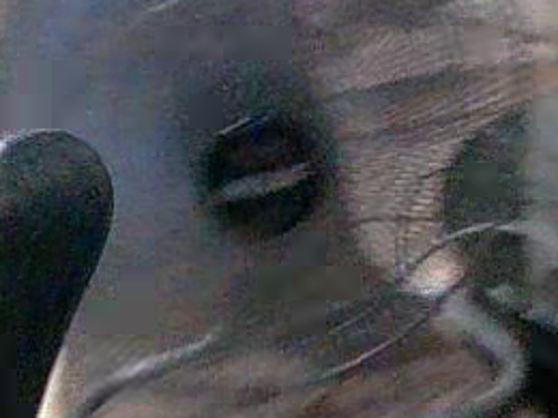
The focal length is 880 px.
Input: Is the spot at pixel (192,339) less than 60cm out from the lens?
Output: no
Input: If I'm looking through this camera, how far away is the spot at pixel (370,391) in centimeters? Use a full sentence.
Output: The camera sees the spot at pixel (370,391) at a depth of 82.6cm.
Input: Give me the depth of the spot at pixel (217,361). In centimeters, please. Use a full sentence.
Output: Looking through the camera, the spot at pixel (217,361) is about 87.6cm away.
